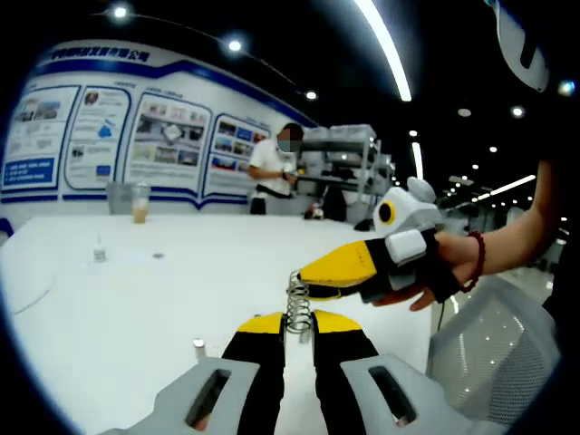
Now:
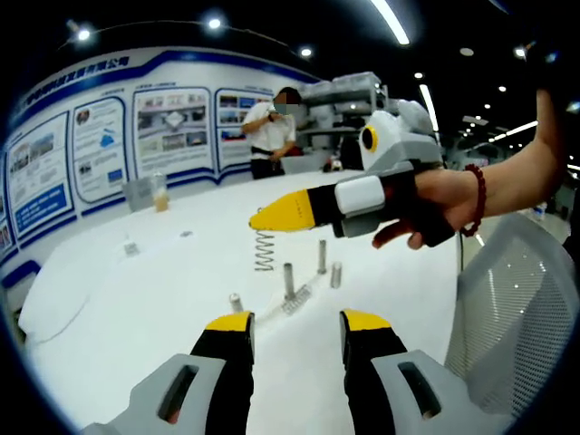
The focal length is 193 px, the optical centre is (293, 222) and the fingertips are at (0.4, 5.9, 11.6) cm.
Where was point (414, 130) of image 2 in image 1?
[422, 200]
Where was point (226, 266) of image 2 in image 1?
[195, 302]
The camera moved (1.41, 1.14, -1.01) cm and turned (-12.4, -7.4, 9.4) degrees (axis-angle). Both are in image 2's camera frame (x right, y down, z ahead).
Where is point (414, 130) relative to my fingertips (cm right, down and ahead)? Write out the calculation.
Same point in image 1: (422, 200)
Lens distortion: too large to triangulate
Depth ≈ 13.7 cm
Right of the camera ≈ 11.1 cm
Down from the camera ≈ -8.4 cm
From the fingertips = (right, down, depth) − fingertips = (11.1, -8.4, 13.7) − (0.4, 5.9, 11.6) = (10.7, -14.3, 2.1) cm
Between the fingers? no
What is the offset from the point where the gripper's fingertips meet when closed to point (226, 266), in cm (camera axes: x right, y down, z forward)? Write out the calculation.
Same point in image 1: (195, 302)
Lens distortion: too large to triangulate
Depth ≈ 33.5 cm
Right of the camera ≈ -12.6 cm
Down from the camera ≈ 8.3 cm
From the fingertips = (right, down, depth) − fingertips = (-12.6, 8.3, 33.5) − (0.4, 5.9, 11.6) = (-13.0, 2.4, 21.9) cm
Between the fingers? no
